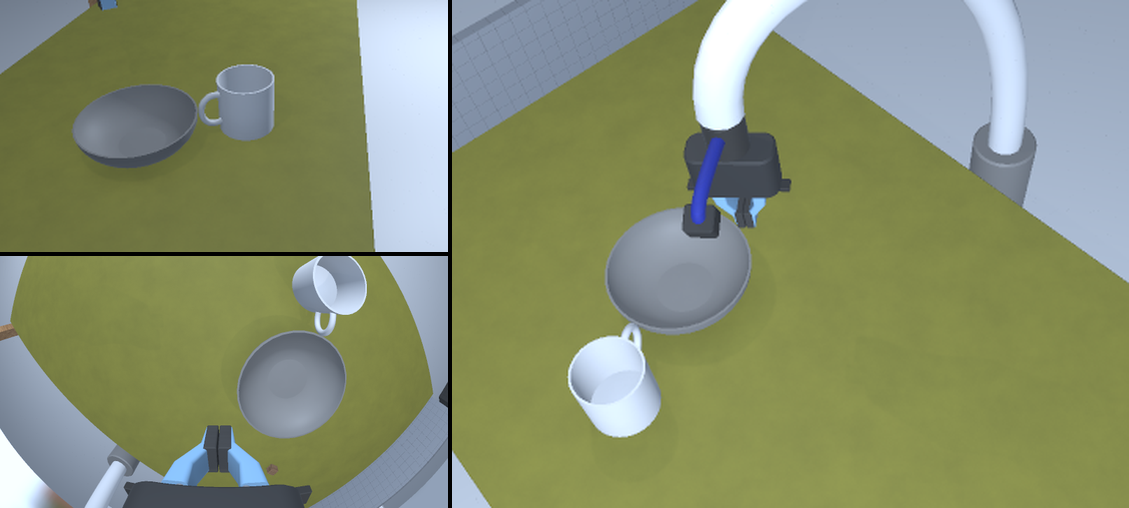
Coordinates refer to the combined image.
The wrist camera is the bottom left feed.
depth of the bowl at column 291, row 384
A rough figure will do.
33 cm
depth of the mug at column 332, row 287
A rough figure will do.
25 cm
depth of the spot at pixel column 101, row 440
A rough figure will do.
125 cm
depth of the block at column 272, row 469
A rough figure will do.
39 cm
depth of the spot at pixel column 314, row 499
A rough figure will do.
48 cm
depth of the spot at pixel column 125, row 313
A rough figure will do.
30 cm
depth check: the spot at pixel column 155, row 316 beyond the spot at pixel column 73, row 465? Reply YES or NO.
NO
Give me the direct distance from the bowl at column 291, row 384 to the mug at column 332, row 287. A rough figure will do.
20 cm
